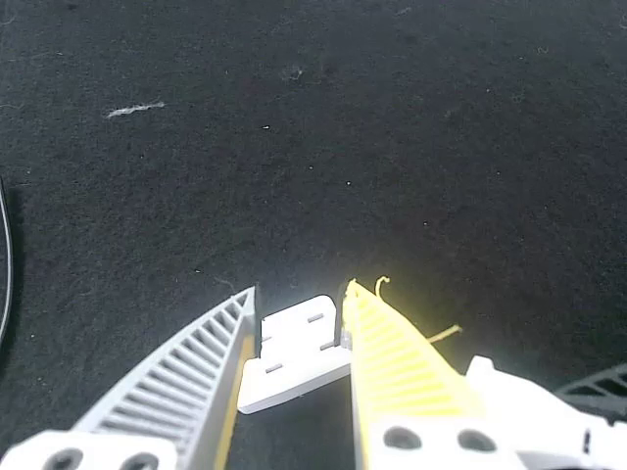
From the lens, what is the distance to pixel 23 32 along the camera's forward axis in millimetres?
313

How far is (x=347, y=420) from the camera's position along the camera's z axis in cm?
17.3

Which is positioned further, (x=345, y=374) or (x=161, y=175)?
(x=161, y=175)

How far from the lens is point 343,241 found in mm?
219

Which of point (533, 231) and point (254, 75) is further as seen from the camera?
point (254, 75)

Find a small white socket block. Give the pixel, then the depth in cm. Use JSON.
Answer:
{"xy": [295, 355], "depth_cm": 16.5}

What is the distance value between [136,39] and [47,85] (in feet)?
0.225

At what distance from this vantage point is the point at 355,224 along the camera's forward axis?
22.5cm

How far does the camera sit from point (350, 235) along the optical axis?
221 millimetres

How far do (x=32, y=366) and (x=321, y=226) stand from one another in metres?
0.138

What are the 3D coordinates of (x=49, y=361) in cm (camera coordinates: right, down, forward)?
(-10.3, 5.4, 18.2)

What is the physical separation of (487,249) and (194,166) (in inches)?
6.21

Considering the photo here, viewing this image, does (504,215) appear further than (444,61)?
No

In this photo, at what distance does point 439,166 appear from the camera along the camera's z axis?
9.77 inches

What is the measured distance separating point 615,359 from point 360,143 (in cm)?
16.0

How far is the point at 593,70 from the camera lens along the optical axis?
30.0cm

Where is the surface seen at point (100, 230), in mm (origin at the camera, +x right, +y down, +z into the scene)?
(-99, 1, 219)

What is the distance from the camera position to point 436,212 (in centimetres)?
23.0
